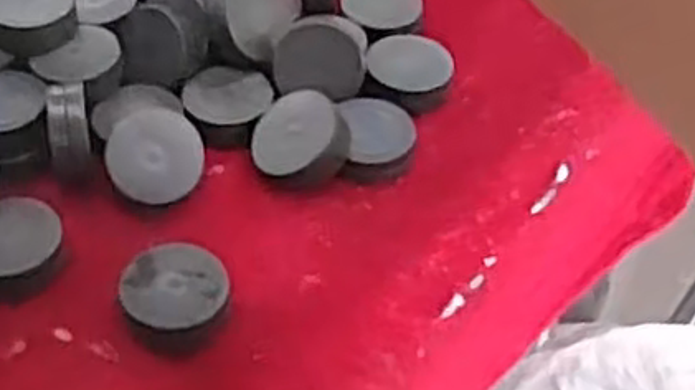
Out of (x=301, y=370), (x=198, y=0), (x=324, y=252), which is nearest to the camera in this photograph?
(x=301, y=370)

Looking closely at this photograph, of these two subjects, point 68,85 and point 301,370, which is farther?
point 68,85

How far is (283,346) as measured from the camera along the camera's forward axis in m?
0.320

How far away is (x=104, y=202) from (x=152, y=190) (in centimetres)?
1.7

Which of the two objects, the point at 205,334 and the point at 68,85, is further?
the point at 68,85

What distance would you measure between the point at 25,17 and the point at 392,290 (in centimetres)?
16.4

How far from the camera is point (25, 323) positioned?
0.325 m

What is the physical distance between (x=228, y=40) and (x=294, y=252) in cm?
9.0

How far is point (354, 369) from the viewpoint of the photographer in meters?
0.309

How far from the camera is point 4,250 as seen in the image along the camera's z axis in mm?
332

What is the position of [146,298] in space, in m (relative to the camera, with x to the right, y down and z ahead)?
(-0.060, 0.031, 0.316)

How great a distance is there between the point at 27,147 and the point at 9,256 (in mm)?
41

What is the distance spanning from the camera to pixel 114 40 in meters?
0.384

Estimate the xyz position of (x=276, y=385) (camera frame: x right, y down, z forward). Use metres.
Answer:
(-0.021, 0.054, 0.309)

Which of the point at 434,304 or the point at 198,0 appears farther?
the point at 198,0

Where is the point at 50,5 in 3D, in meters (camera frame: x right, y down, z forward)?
(-0.109, -0.069, 0.381)

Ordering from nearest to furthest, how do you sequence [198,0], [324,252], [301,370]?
[301,370] → [324,252] → [198,0]

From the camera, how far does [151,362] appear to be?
12.49 inches

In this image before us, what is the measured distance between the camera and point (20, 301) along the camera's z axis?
0.329 metres

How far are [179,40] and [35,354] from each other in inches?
5.09

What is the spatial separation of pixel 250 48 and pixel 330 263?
0.092 meters

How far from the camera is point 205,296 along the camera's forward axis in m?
0.318

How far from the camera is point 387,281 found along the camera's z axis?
34.0 cm
